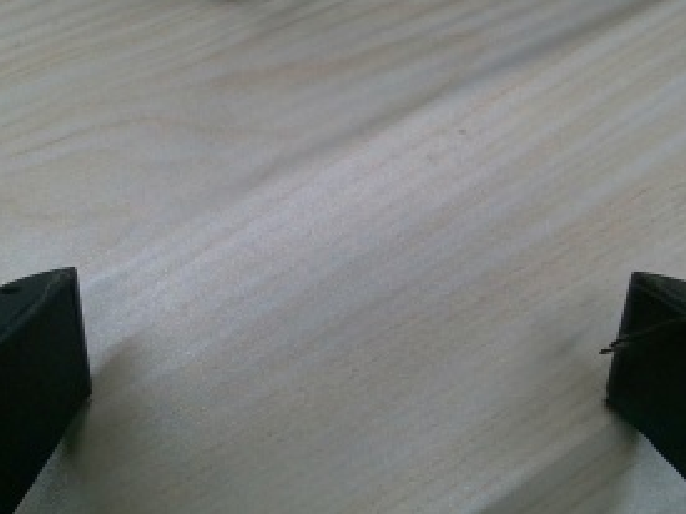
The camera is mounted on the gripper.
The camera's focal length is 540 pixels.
Input: What's the z-distance of point x=445, y=165 from the camera (centimetres)? Roughly is fine. Write numbers in words.
Output: Twelve centimetres
Input: Compare the depth of point x=240, y=248 and point x=570, y=46; which is closer to the camera?
Output: Point x=240, y=248
Input: Find the depth of point x=190, y=462. Answer in centimetres. Roughly is fine. Write numbers in words.
Output: Nine centimetres
Input: Is point x=198, y=378 less than 5 centimetres away from where the picture was taken? True or false?
Output: False
